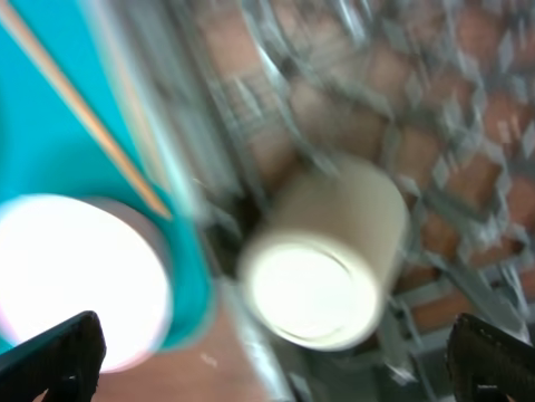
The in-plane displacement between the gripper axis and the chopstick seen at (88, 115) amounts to 12.7 cm left and 2.2 cm up.
